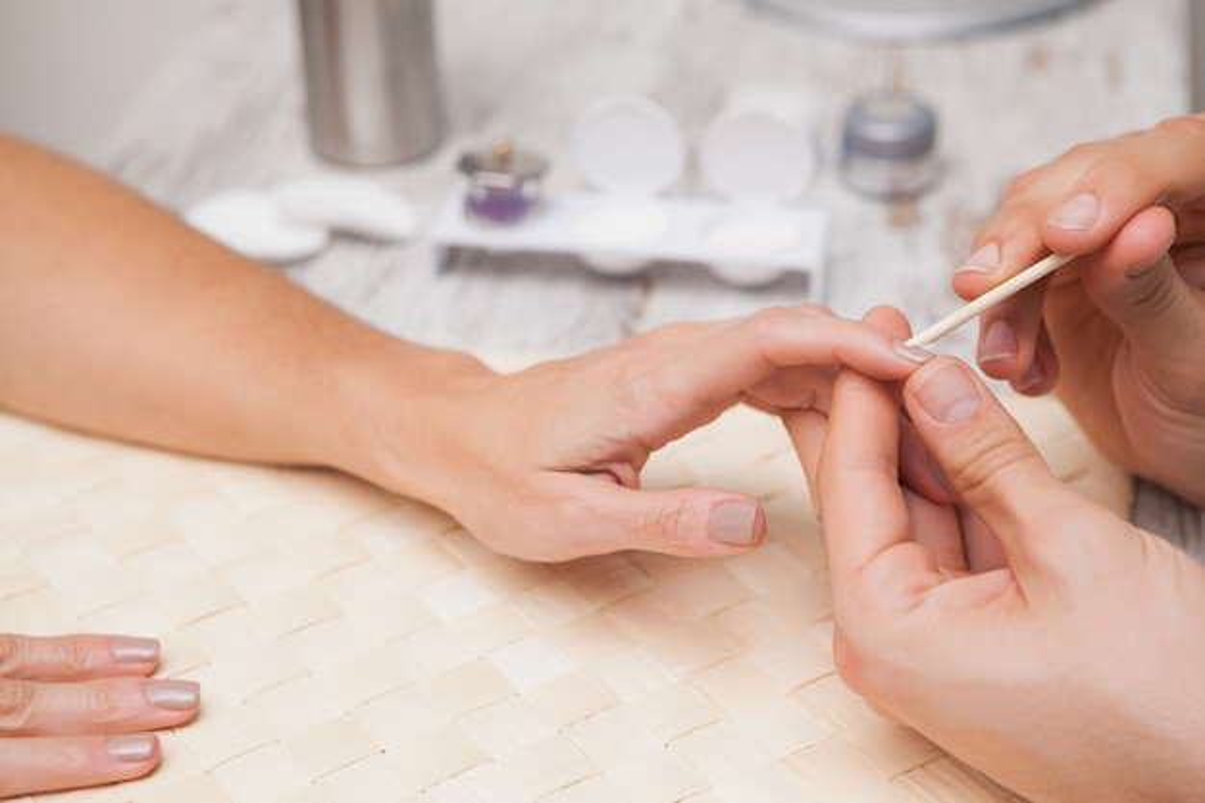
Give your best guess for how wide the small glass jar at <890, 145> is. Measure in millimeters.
Around 40 mm, I'd say.

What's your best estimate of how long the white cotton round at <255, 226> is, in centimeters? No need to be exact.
Estimated 6 cm.

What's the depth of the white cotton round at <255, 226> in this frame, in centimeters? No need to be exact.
Around 97 cm.

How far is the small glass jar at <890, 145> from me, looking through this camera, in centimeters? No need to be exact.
It's 98 cm away.

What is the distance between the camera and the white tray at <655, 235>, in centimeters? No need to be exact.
Somewhere near 94 cm.

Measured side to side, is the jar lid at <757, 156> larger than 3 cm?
yes

